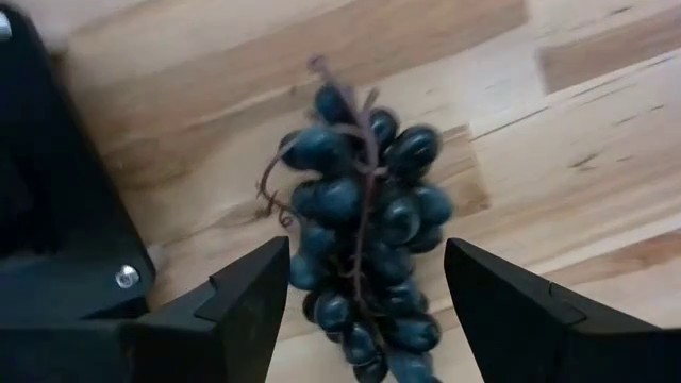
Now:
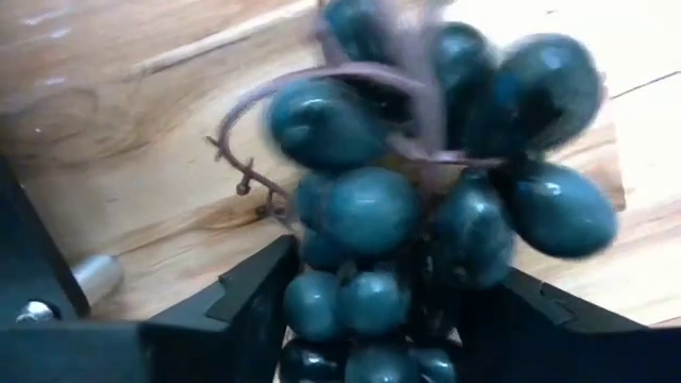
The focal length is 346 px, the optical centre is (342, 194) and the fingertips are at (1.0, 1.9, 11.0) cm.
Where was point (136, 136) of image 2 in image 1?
[181, 168]
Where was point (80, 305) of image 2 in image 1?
[151, 270]
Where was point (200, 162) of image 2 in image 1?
[219, 183]
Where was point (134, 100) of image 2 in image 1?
[180, 146]
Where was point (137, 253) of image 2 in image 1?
[179, 243]
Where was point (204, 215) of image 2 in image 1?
[222, 217]
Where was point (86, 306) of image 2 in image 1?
[154, 271]
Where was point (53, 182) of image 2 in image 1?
[129, 197]
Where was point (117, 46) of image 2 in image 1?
[173, 113]
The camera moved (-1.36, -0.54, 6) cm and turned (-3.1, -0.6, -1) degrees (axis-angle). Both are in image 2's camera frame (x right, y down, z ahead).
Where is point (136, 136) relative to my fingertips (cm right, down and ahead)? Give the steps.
Match in image 1: (181, 168)
Lens distortion: small
Without the rotation = (181, 168) rotated by (3.1, 0.6, 1) degrees = (185, 146)
Shift in x = 185 - 136 = 49 px
Pixels from centre = 185 - 342 = -157 px
Depth = (focal length * move right - pixels from centre * move ahead) / shift = (346 * (-1.36) - (-157) * 6) / 49 = (-470.56 - (-942)) / 49 = 471.44 / 49 = 9.6 cm
Right of the camera = (x - centre x) * depth / focal length = (136 - 342) * 9.6 / 346 = -5.7 cm
Down from the camera = (y - centre y) * depth / focal length = (136 - 194) * 9.6 / 346 = -1.6 cm
From the fingertips = (right, down, depth) - fingertips = (-5.7, -1.6, 9.6) - (1.0, 1.9, 11.0) = (-6.7, -3.5, -1.4) cm
Would closing now pinch that exact spot? no
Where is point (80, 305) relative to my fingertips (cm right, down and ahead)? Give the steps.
Match in image 1: (151, 270)
Lens distortion: small
Without the rotation = (151, 270) rotated by (3.1, 0.6, 1) degrees = (156, 247)
Shift in x = 156 - 80 = 76 px
Pixels from centre = 156 - 342 = -186 px
Depth = (focal length * move right - pixels from centre * move ahead) / shift = (346 * (-1.36) - (-186) * 6) / 76 = (-470.56 - (-1116)) / 76 = 645.44 / 76 = 8.5 cm
Right of the camera = (x - centre x) * depth / focal length = (80 - 342) * 8.5 / 346 = -6.4 cm
Down from the camera = (y - centre y) * depth / focal length = (305 - 194) * 8.5 / 346 = 2.7 cm
From the fingertips = (right, down, depth) - fingertips = (-6.4, 2.7, 8.5) - (1.0, 1.9, 11.0) = (-7.4, 0.8, -2.5) cm
Would closing now pinch that exact spot? no
